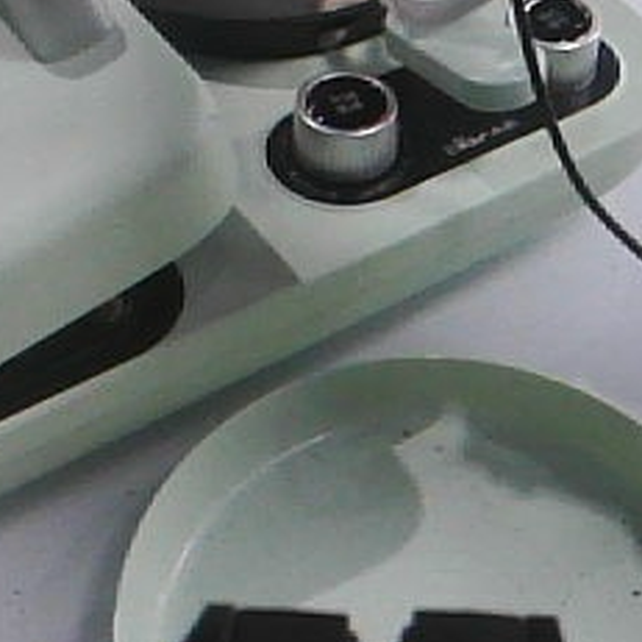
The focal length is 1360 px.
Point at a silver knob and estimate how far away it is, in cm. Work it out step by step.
Pixel: (346, 112)
Edges: (346, 73), (346, 182)
Apparent size = 182 − 73 = 109 px
True size ≈ 3.5 cm
Distance = focal length × true size / apparent size = 1360 × 3.5 / 109 = 43.7 cm
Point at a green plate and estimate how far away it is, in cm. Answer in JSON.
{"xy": [384, 490], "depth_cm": 42.4}
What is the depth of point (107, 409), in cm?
38.9
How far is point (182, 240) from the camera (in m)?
0.368
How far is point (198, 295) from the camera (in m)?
0.400
